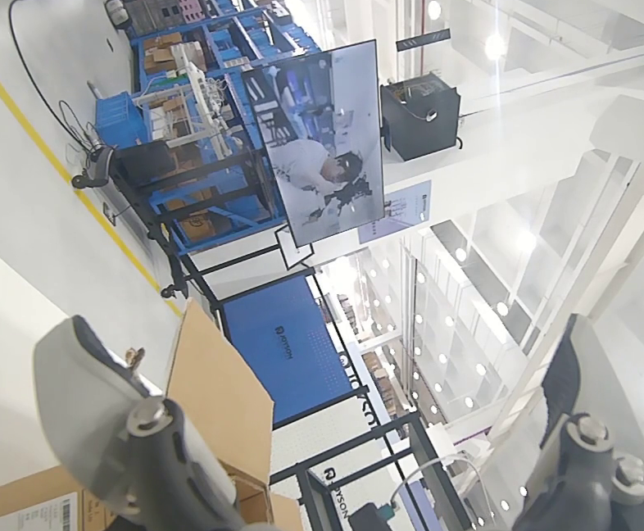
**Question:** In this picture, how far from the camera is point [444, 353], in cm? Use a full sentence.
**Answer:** The camera is separated from point [444, 353] by 679.5 centimeters.

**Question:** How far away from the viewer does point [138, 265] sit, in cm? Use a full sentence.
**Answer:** The distance from the camera to point [138, 265] is 269.9 centimeters.

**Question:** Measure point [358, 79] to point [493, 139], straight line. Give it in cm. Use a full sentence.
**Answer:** Measured point to point, point [358, 79] and point [493, 139] are 183.2 centimeters apart.

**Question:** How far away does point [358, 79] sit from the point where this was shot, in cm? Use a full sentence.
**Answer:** The range from the camera to point [358, 79] is 257.3 centimeters.

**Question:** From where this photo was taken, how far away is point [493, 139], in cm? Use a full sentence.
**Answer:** Relative to the camera, point [493, 139] sits at a depth of 372.3 centimeters.

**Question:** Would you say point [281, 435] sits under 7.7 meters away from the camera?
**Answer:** yes

